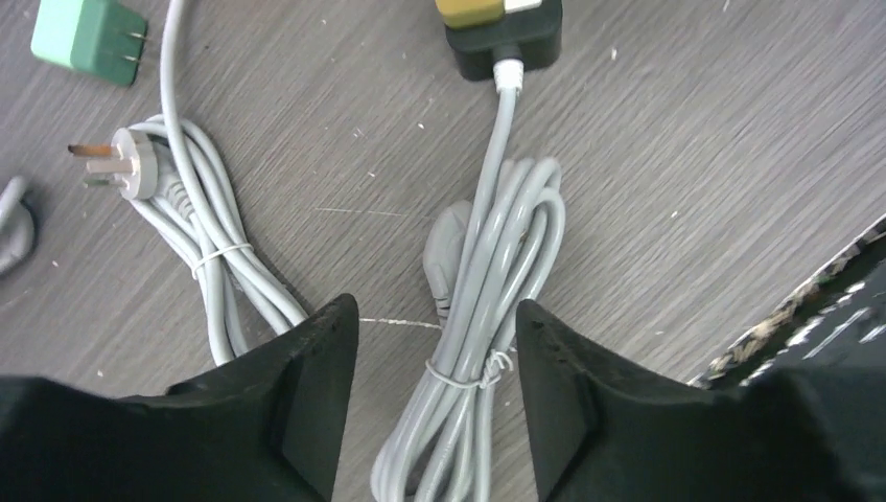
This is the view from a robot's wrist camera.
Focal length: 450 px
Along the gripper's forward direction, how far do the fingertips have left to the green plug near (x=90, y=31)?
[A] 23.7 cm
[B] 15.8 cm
B
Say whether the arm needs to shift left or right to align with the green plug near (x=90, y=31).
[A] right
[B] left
B
